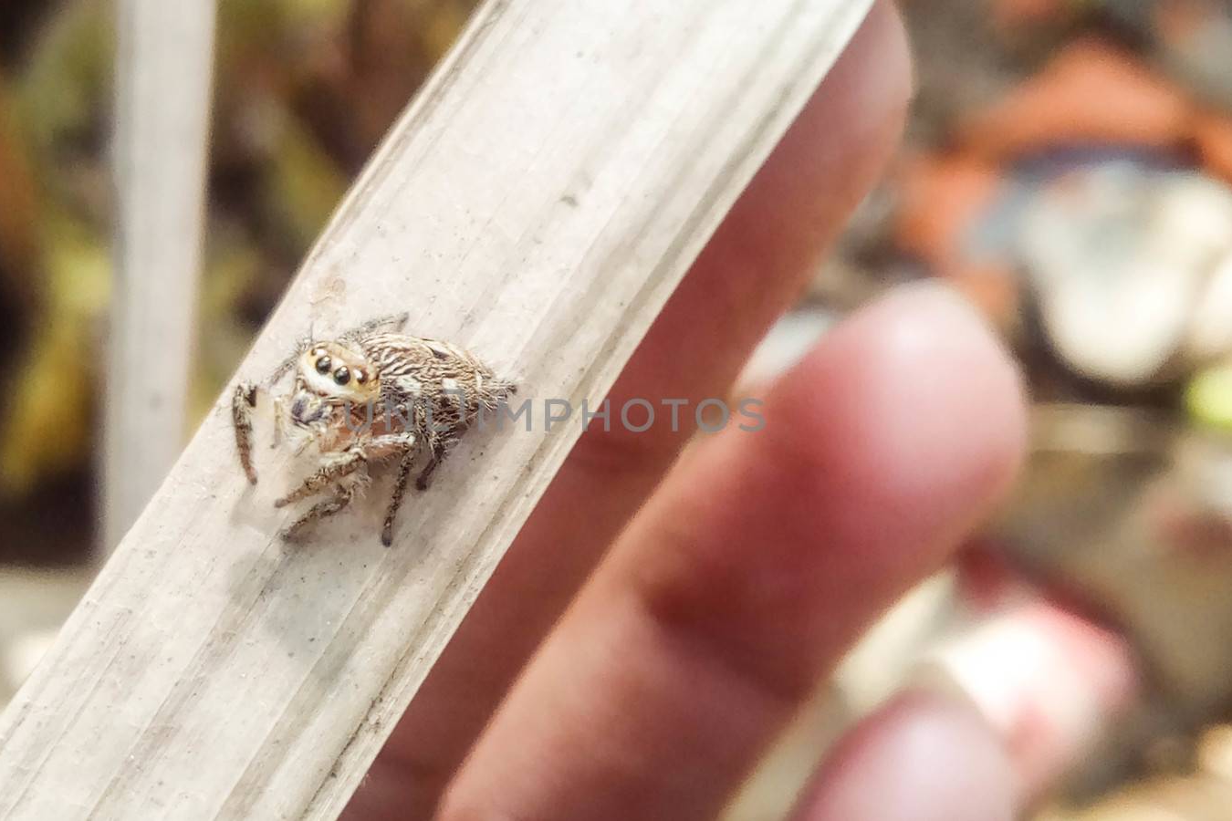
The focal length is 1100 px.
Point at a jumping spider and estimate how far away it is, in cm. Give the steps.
Pixel: (369, 410)
Edge pixels: (237, 452), (492, 373)
Size in the image = sqrt((492 - 237)^2 + (452 - 373)^2) = 267 px
Real size: about 1.2 cm
Distance = focal length * real size / size in the image = 1100 * 1.2 / 267 = 4.9 cm
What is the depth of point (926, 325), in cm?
7.3
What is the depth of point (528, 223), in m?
0.051
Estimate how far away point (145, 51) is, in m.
0.070
